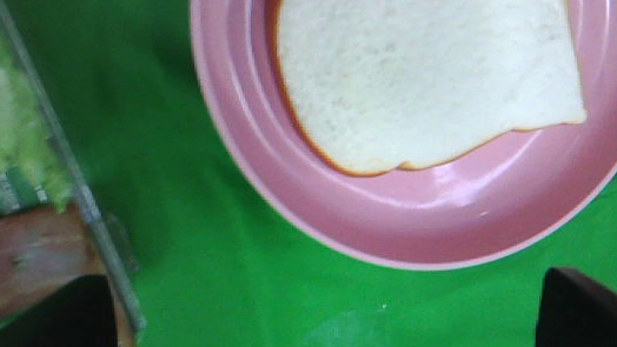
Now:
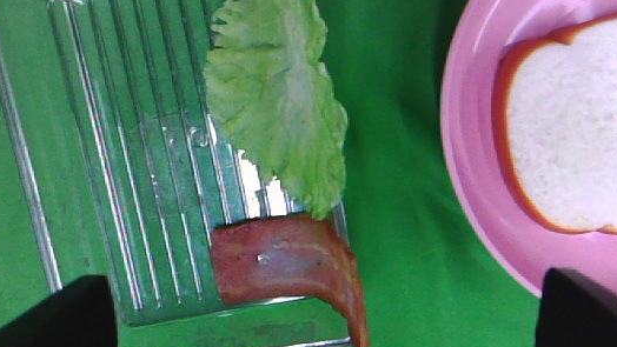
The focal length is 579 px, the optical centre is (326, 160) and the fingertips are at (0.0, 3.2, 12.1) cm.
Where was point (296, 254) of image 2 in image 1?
[62, 249]
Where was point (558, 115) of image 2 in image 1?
[336, 51]
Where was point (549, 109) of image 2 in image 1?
[325, 45]
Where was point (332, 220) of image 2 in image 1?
[81, 209]
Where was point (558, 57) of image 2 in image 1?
out of view
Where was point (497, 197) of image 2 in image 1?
[286, 149]
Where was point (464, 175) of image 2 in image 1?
[244, 131]
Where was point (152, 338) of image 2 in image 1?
out of view
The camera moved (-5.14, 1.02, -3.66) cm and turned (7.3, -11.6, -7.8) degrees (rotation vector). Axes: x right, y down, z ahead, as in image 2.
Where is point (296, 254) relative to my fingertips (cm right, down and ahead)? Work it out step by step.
Same point in image 1: (62, 249)
Lens distortion: small
Without the rotation = (62, 249) rotated by (-7.3, 11.6, 7.8) degrees = (175, 290)
Shift in x = 175 - 296 = -121 px
Pixels from centre = 175 - 326 = -151 px
Depth = (focal length × move right - pixels from centre × move ahead) / shift = (579 × (-5.14) - (-151) × (-3.66)) / (-121) = (-2976.06 - 552.66) / (-121) = -3528.72 / (-121) = 29.2 cm
Right of the camera = (x - centre x) × depth / focal length = (296 - 326) × 29.2 / 579 = -1.5 cm
Down from the camera = (y - centre y) × depth / focal length = (254 - 160) × 29.2 / 579 = 4.7 cm
From the fingertips = (right, down, depth) - fingertips = (-1.5, 4.7, 29.2) - (0.0, 3.2, 12.1) = (-1.5, 1.5, 17.1) cm
Between the fingers? no
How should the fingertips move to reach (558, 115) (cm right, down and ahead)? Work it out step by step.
Same point in image 1: (336, 51)
Lens distortion: small
Without the rotation = (336, 51) rotated by (-7.3, 11.6, 7.8) degrees = (464, 135)
Shift in x = 464 - 558 = -94 px
Pixels from centre = 464 - 326 = 138 px
Depth = (focal length × move right - pixels from centre × move ahead) / shift = (579 × (-5.14) - 138 × (-3.66)) / (-94) = (-2976.06 - (-505.08)) / (-94) = -2470.98 / (-94) = 26.3 cm
Right of the camera = (x - centre x) × depth / focal length = (558 - 326) × 26.3 / 579 = 10.5 cm
Down from the camera = (y - centre y) × depth / focal length = (115 - 160) × 26.3 / 579 = -2.0 cm
From the fingertips = (right, down, depth) - fingertips = (10.5, -2.0, 26.3) - (0.0, 3.2, 12.1) = (10.5, -5.2, 14.2) cm
Between the fingers? no
